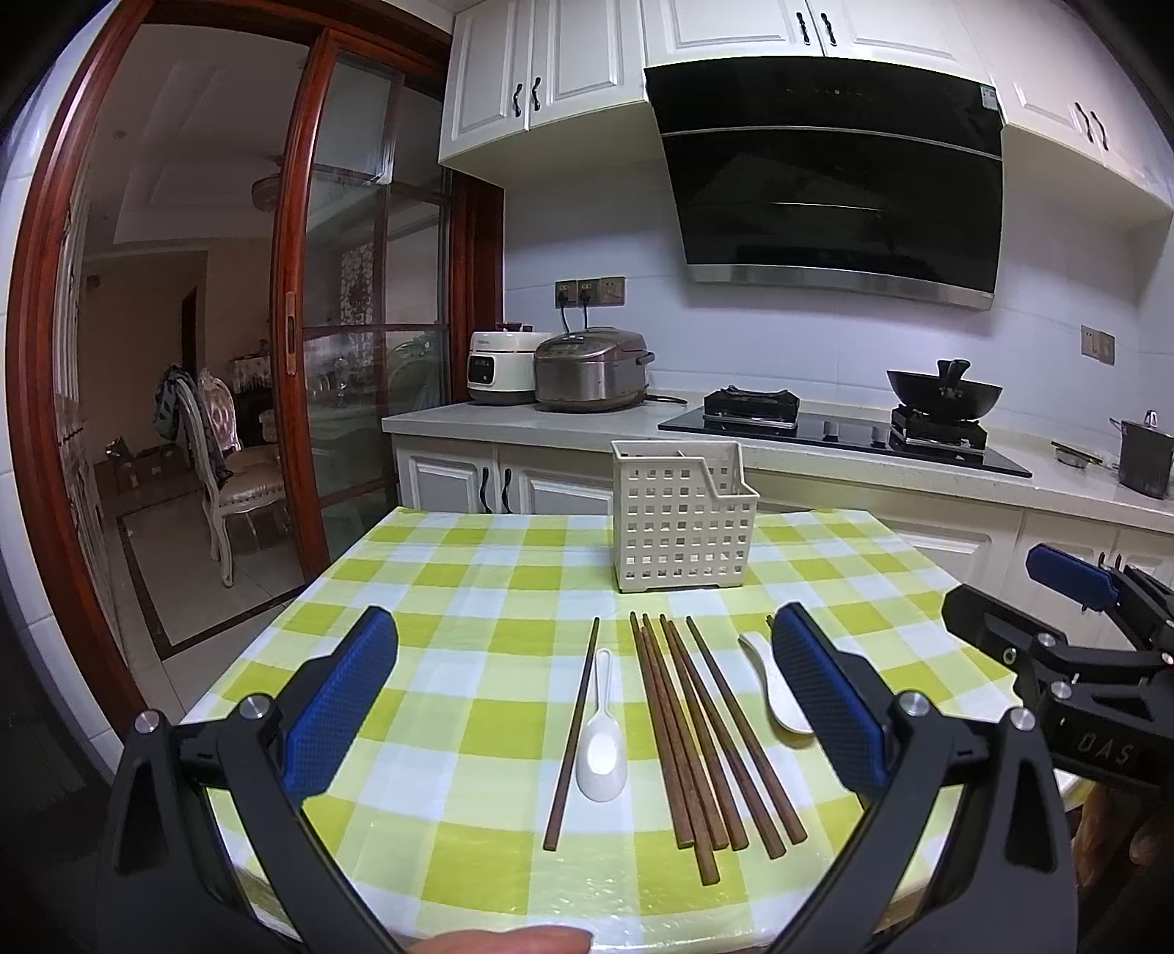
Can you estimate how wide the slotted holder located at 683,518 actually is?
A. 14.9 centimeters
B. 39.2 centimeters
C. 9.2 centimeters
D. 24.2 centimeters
A.

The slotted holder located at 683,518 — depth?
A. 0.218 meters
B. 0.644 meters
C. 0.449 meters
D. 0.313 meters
C.

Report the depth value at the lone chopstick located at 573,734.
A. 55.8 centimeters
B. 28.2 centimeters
B.

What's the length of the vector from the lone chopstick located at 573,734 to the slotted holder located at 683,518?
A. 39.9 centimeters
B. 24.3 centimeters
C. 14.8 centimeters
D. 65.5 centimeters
B.

